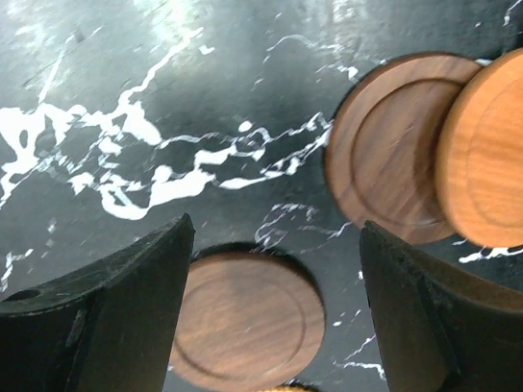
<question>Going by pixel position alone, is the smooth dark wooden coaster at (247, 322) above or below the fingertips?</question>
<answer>In the photo, the smooth dark wooden coaster at (247, 322) is below the fingertips.</answer>
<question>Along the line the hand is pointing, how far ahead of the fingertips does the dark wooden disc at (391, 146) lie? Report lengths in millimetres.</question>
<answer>39 mm in the pointing direction.</answer>
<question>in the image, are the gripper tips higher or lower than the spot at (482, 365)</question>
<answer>The gripper tips are higher in the image.</answer>
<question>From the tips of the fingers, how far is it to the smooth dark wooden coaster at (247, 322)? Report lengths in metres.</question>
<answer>I estimate 0.071 m.</answer>
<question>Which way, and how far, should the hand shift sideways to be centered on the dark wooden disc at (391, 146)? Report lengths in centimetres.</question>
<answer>Looks like 5.2 cm to the right.</answer>
